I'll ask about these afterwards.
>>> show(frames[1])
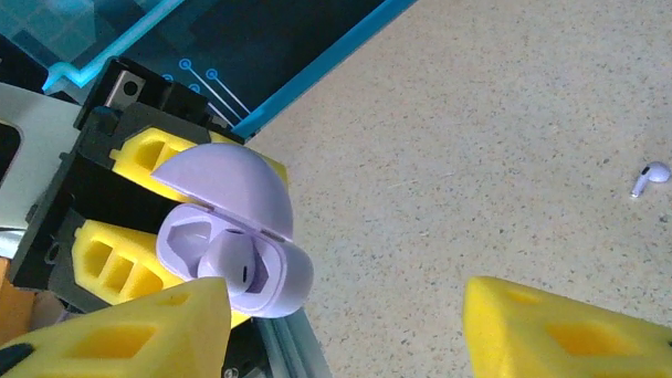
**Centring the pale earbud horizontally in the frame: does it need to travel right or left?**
Left.

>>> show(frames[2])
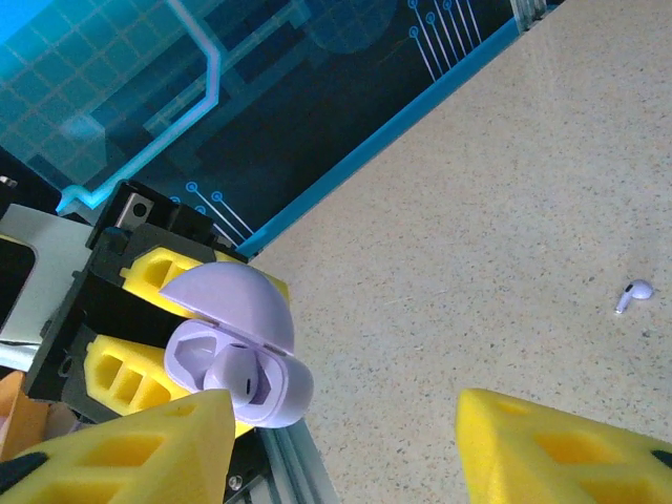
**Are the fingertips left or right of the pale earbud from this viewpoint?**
Left.

